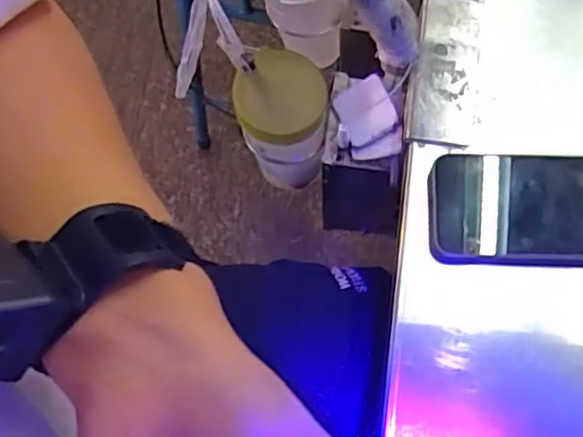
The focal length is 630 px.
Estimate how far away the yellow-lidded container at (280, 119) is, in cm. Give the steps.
Opposite edges: (281, 48), (282, 189)
Physical size ~ 12.4 cm
Size in the image = sqrt((282 - 281)**2 + (189 - 48)**2) = 141 px
Depth = focal length * physical size / size in the image = 630 * 12.4 / 141 = 55.4 cm
